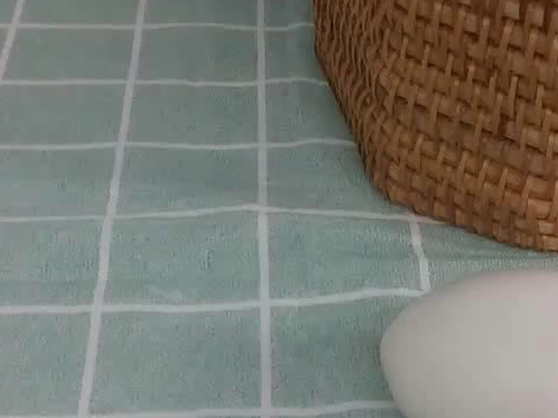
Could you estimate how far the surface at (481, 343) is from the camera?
roughly 23.7 cm
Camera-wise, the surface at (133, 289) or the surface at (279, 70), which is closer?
the surface at (133, 289)
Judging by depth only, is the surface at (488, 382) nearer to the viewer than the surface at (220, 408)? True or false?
true
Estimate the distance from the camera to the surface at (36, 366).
roughly 28.2 cm
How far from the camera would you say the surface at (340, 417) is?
roughly 26.8 cm
